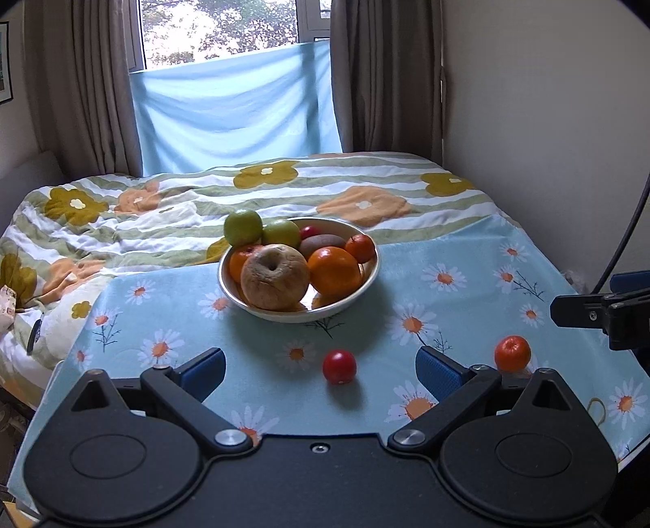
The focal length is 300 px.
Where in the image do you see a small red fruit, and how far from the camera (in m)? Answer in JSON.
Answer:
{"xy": [340, 366], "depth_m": 0.263}

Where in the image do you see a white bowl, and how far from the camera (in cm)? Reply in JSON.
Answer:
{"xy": [367, 284], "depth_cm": 32.4}

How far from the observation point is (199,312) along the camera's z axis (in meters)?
0.36

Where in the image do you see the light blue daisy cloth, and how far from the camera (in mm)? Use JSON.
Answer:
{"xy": [447, 260], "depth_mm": 410}

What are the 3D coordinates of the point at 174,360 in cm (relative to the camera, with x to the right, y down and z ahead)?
(-16.2, 8.8, 30.2)

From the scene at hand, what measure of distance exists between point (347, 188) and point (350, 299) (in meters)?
0.81

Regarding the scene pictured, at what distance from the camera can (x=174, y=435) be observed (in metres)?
0.06

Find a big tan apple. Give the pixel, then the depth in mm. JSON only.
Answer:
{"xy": [274, 279], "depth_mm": 293}

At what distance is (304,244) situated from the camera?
0.40m

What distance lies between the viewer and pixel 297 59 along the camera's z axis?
1280 mm

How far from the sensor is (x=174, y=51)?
3.767 feet

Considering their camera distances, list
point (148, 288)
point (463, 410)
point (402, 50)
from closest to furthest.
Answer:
point (463, 410)
point (148, 288)
point (402, 50)

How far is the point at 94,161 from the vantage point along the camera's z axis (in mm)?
1226

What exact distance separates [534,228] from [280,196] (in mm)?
932

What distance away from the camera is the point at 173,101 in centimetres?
129.9

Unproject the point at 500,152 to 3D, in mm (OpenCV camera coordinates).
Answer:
(722, -518, 973)

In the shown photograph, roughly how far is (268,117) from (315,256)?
144.3 centimetres

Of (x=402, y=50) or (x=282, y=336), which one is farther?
(x=402, y=50)

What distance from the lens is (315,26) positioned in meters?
1.17

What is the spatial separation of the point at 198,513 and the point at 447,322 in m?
0.33

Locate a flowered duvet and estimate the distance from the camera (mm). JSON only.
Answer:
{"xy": [325, 191], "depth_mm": 1041}
